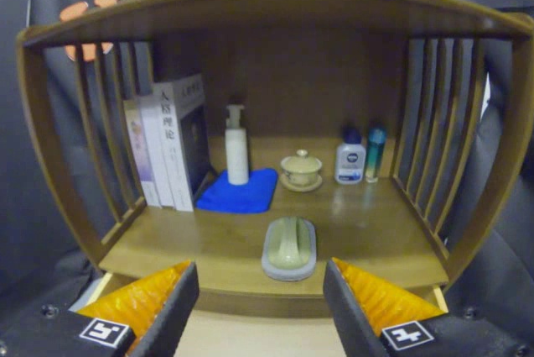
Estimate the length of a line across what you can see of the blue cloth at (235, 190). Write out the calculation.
Real size ≈ 13.6 cm
Edge pixels: (205, 190), (273, 190)
Apparent size = 273 - 205 = 68 px
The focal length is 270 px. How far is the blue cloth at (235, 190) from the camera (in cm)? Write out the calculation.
Depth = focal length * real size / apparent size = 270 * 13.6 / 68 = 54.0 cm
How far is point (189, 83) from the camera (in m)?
0.463
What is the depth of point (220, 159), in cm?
62.3
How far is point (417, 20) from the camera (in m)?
0.269
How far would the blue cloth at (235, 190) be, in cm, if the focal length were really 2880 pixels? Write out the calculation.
Depth = focal length * real size / apparent size = 2880 * 13.6 / 68 = 576.0 cm
